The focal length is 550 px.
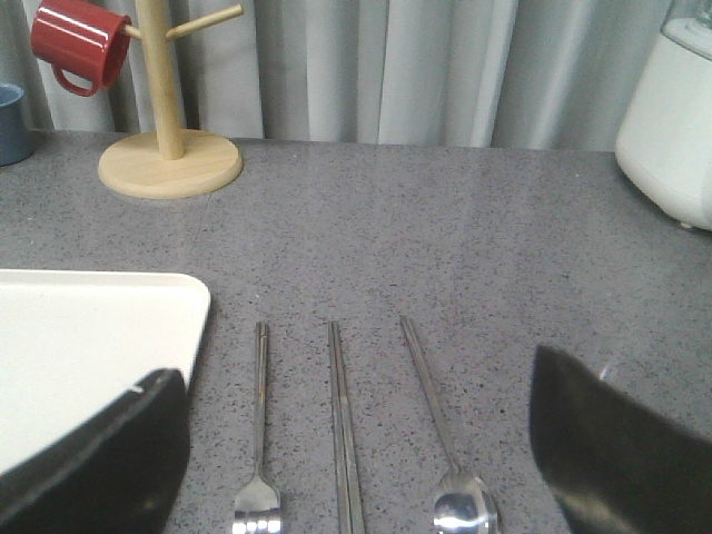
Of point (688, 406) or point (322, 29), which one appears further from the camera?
point (322, 29)

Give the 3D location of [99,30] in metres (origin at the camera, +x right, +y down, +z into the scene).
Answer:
(-0.227, -0.201, 0.496)

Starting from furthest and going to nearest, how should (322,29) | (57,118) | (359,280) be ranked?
(57,118), (322,29), (359,280)

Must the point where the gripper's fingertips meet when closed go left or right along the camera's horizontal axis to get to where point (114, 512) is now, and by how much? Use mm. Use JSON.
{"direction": "left", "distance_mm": 39}

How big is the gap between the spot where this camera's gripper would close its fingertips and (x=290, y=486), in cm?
22.2

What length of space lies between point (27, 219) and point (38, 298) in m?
0.12

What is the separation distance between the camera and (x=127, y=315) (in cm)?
41.1

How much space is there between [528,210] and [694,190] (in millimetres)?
148

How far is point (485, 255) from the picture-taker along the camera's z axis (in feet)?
1.66

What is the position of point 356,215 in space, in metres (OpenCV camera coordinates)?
(0.004, -0.039, 0.548)

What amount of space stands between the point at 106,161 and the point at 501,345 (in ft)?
1.44

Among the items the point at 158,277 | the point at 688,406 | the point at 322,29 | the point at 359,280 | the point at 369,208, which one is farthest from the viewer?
the point at 322,29

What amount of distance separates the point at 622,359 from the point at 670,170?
0.23 m

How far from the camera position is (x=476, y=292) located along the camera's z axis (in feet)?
1.51

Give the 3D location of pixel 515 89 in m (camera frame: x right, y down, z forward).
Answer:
(0.199, -0.201, 0.673)

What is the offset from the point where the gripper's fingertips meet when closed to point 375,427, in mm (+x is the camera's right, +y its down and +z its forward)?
(11, 77, 230)

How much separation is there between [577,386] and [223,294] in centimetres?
37.2

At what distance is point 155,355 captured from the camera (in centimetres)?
38.2

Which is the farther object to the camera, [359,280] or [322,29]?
[322,29]

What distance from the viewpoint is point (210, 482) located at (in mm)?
311

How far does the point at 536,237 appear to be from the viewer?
0.54 metres

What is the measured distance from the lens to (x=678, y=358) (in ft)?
1.35

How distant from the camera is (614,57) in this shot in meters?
0.65

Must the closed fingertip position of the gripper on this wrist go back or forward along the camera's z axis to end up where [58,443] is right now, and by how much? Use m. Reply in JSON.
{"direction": "back", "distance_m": 0.033}

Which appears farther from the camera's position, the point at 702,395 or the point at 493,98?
the point at 493,98

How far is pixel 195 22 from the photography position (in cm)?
52.5
